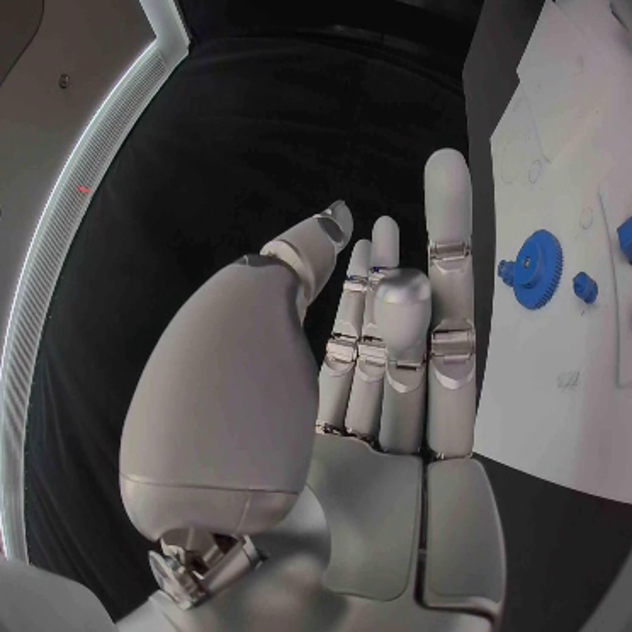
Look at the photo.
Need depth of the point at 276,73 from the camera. 30.4 in
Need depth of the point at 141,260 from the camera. 26.4 in
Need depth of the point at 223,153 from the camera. 27.9 in
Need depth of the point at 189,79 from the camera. 37.0 in
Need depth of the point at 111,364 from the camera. 24.0 in
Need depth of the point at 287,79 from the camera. 29.5 in
